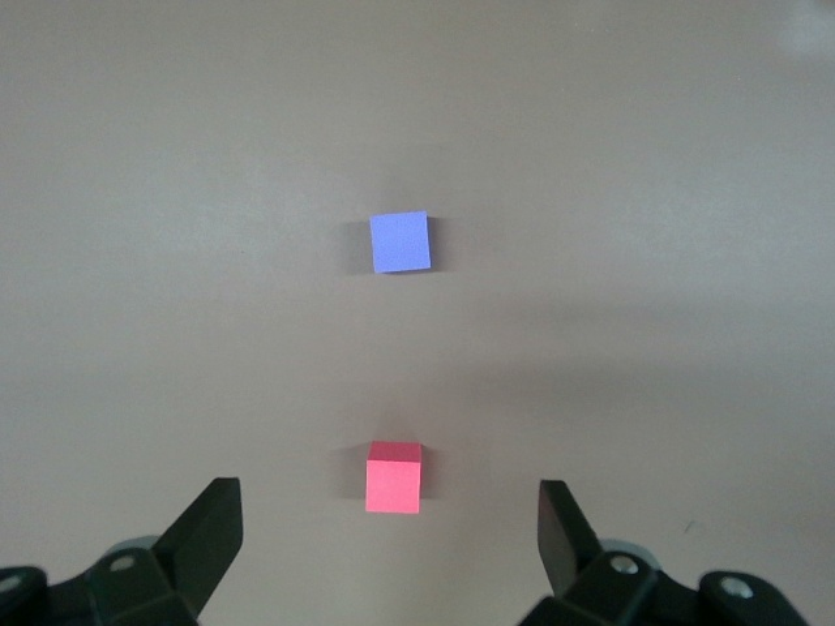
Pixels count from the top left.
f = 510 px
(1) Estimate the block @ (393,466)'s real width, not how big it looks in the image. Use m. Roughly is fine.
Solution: 0.06 m
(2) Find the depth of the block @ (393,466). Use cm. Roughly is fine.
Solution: 57 cm
